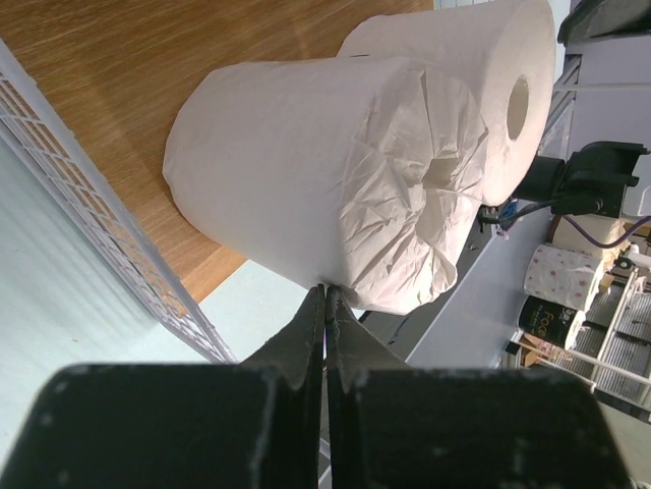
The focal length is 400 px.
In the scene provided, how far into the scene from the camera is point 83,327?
0.604 ft

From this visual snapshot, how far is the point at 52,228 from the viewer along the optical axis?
16.4 cm

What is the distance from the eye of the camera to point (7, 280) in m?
0.157

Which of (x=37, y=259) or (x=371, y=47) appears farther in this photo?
(x=371, y=47)

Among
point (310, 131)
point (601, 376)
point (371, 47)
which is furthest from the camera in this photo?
point (601, 376)

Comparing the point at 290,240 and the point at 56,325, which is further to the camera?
the point at 56,325

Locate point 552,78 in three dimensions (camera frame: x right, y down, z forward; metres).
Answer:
(0.144, -0.108, 0.253)

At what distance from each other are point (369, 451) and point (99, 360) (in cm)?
20.4

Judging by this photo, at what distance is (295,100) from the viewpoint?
0.455 ft

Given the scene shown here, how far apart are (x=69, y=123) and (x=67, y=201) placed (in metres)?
0.031

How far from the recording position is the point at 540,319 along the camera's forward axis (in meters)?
0.797

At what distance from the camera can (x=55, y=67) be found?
5.68 inches

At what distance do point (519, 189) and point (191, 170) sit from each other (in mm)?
481

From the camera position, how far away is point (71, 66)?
0.148m

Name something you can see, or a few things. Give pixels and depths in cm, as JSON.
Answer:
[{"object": "wrapped roll", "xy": [326, 173], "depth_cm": 12.6}]

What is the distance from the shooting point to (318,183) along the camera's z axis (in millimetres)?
127

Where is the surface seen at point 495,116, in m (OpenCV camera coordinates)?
(0.085, -0.067, 0.201)
